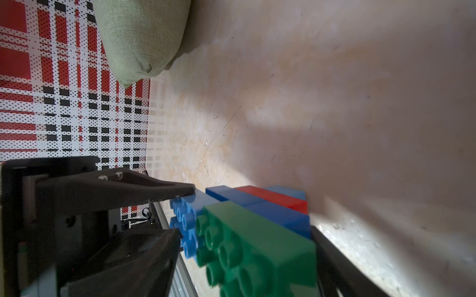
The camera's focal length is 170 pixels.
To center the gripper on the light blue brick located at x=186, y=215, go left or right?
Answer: Left.
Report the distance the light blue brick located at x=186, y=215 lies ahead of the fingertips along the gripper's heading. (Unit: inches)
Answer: 0.4 inches.
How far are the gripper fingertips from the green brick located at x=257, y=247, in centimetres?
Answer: 4.0 centimetres.
